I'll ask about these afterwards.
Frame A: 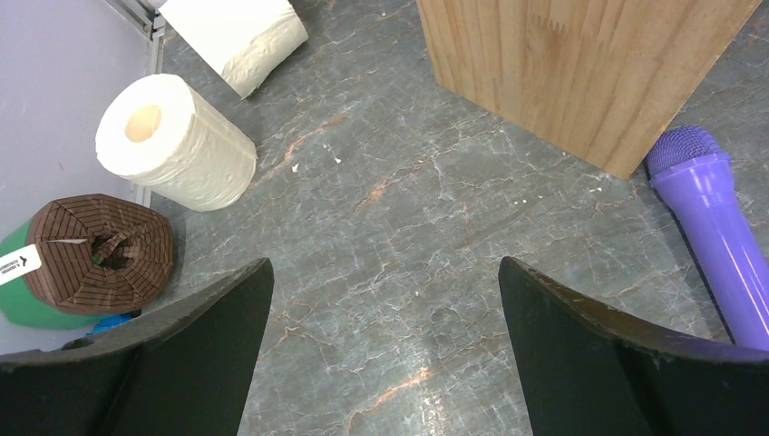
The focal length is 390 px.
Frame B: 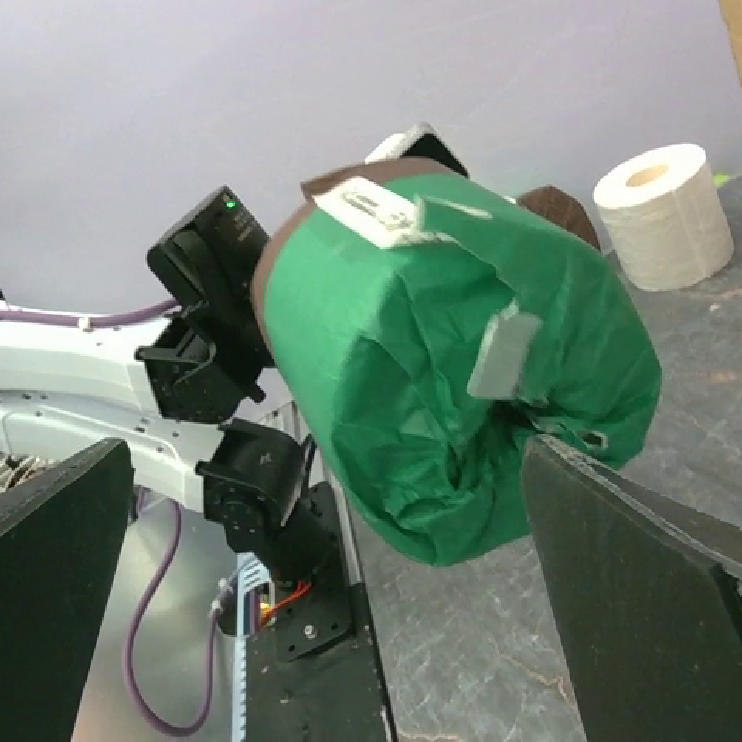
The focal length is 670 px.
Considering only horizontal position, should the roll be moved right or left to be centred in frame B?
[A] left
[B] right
[A]
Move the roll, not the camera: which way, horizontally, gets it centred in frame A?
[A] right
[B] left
[A]
